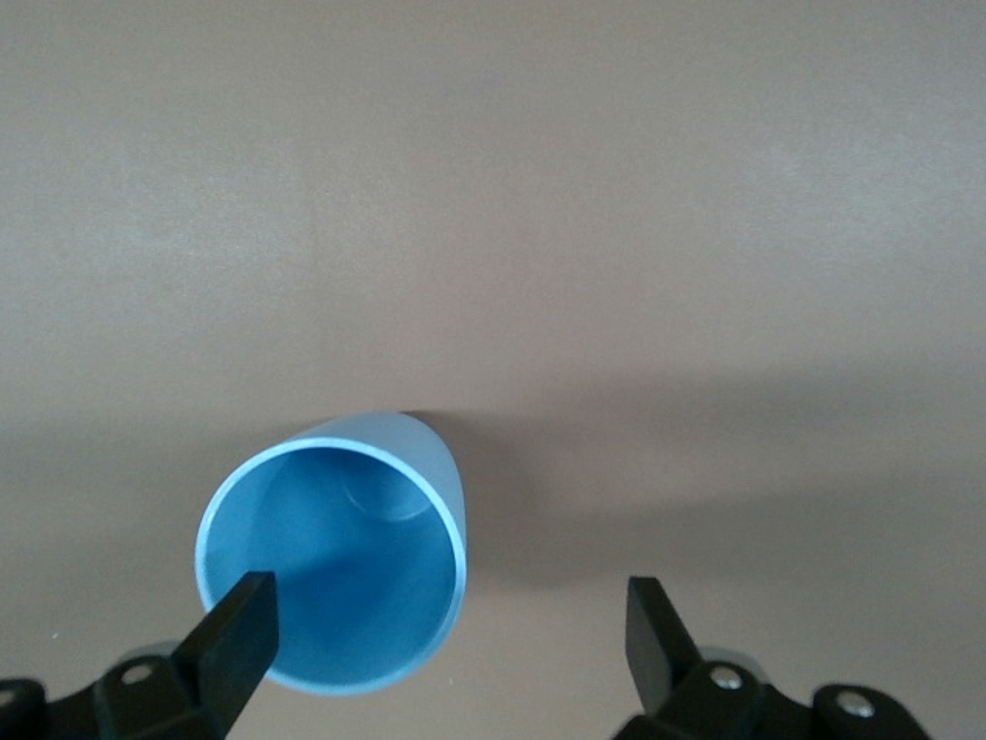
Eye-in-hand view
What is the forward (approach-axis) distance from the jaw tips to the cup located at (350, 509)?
11 cm
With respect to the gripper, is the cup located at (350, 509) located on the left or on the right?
Left
